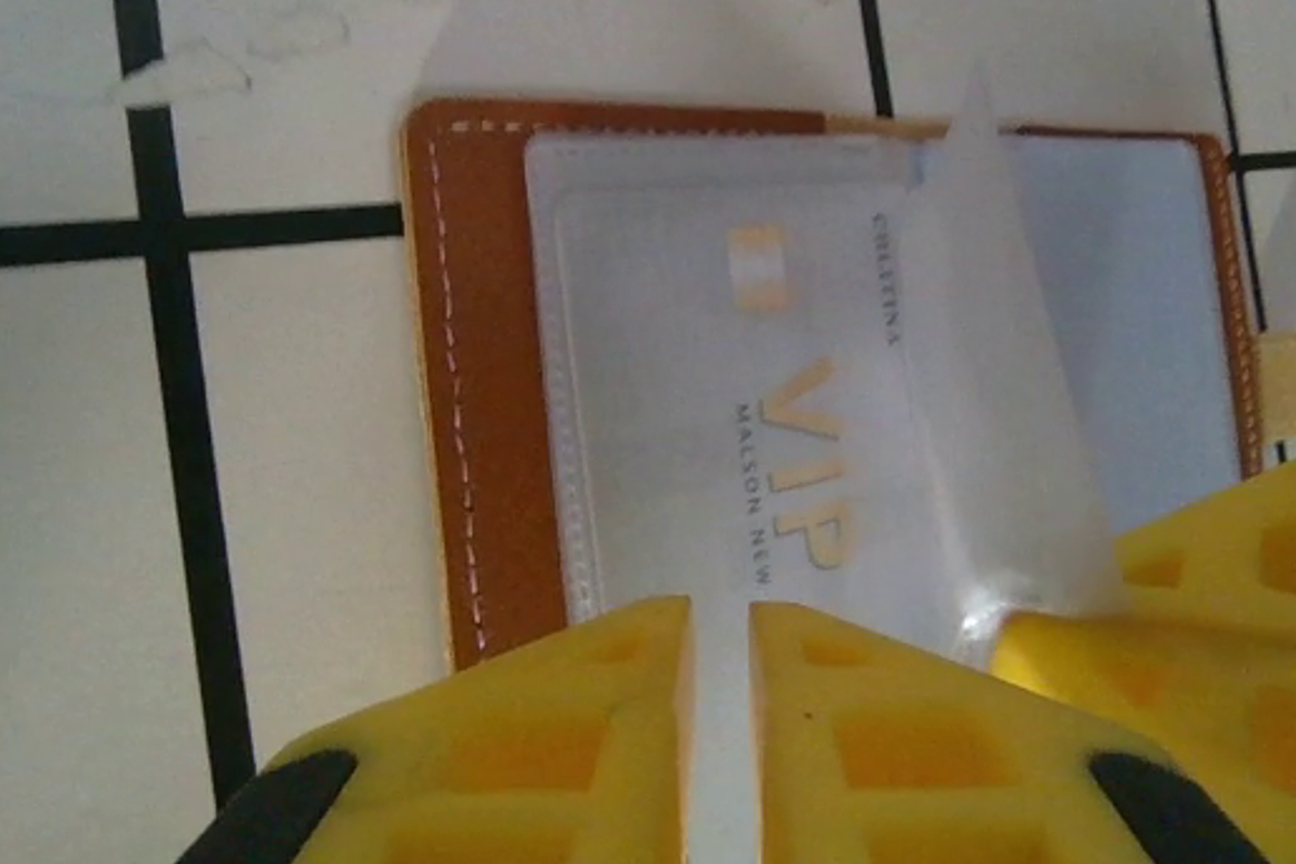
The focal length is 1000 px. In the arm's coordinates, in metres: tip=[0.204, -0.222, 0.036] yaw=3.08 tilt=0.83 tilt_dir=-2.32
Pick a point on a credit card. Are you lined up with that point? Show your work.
Credit card: at (759, 433)
Spot straight below the gripper: (578, 604)
Offset right in the picture ≈ 0.026 m
Offset up in the picture ≈ 0.020 m
Picture right, in the arm's axes = (cos(yaw), sin(yaw)) = (cos(3.08), sin(3.08)) = (-0.998, 0.062)
Picture up, in the arm's axes = (-sin(yaw), cos(yaw)) = (-0.062, -0.998)
Move = offset right · picture right + offset up · picture up = 0.026 · (-0.998, 0.062) + 0.020 · (-0.062, -0.998) = (-0.027, -0.018) m
New position = tip + move = (0.204, -0.222) + (-0.027, -0.018) = (0.177, -0.240) m
Length of the move = √((-0.027)² + (-0.018)²) = 0.032 m
Lined up (within 0.02 m)? 0.032 ≥ 0.02, so no
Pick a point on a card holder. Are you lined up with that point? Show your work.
Card holder: at (478, 433)
Spot straight below the gripper: (578, 604)
Offset right in the picture ≈ -0.013 m
Offset up in the picture ≈ 0.020 m
Picture right, in the arm's axes = (cos(yaw), sin(yaw)) = (cos(3.08), sin(3.08)) = (-0.998, 0.062)
Picture up, in the arm's axes = (-sin(yaw), cos(yaw)) = (-0.062, -0.998)
Move = offset right · picture right + offset up · picture up = -0.013 · (-0.998, 0.062) + 0.020 · (-0.062, -0.998) = (0.012, -0.021) m
New position = tip + move = (0.204, -0.222) + (0.012, -0.021) = (0.216, -0.243) m
Length of the move = √(0.012² + (-0.021)²) = 0.024 m
Lined up (within 0.02 m)? 0.024 ≥ 0.02, so no
